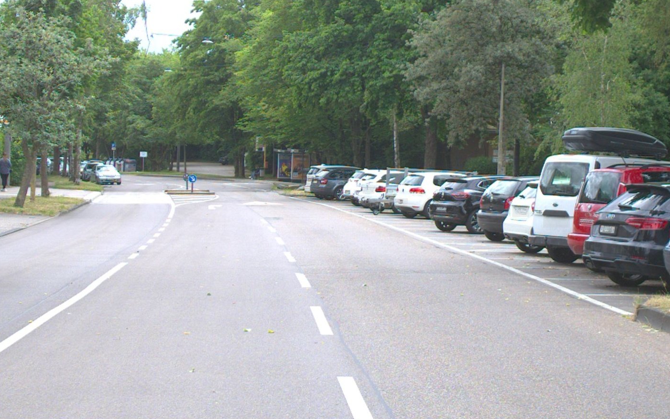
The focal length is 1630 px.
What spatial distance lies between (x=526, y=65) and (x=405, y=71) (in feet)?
34.3

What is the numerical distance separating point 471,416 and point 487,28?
4985cm

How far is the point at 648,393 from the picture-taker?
1101 cm

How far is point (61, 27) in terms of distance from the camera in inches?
1994

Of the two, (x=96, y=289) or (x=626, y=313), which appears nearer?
(x=626, y=313)

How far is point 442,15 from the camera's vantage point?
6889 centimetres

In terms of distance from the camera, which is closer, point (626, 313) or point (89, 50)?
point (626, 313)

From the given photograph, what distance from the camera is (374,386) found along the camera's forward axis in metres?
11.1

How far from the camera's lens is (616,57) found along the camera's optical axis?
1772 inches

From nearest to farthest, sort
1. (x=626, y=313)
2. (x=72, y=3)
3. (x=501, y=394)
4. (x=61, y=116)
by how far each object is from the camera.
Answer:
(x=501, y=394)
(x=626, y=313)
(x=61, y=116)
(x=72, y=3)

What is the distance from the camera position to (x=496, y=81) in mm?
59826

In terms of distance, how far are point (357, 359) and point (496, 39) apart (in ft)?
154

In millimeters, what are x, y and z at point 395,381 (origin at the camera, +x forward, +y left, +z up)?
(11440, -420, -1195)

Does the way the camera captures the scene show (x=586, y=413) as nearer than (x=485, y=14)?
Yes

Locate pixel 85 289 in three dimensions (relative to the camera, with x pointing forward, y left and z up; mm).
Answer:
(19636, 3017, -957)

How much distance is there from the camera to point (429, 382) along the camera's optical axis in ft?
37.5

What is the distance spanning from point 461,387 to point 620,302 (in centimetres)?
806

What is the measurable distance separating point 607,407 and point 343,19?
2525 inches

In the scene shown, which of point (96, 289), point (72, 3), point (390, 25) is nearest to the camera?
point (96, 289)

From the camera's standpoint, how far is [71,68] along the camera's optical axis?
4965cm

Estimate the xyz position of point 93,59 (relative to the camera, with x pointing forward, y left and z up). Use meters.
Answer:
(54.05, 8.04, 4.94)

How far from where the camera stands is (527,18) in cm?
5854

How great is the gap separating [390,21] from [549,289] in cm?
5125
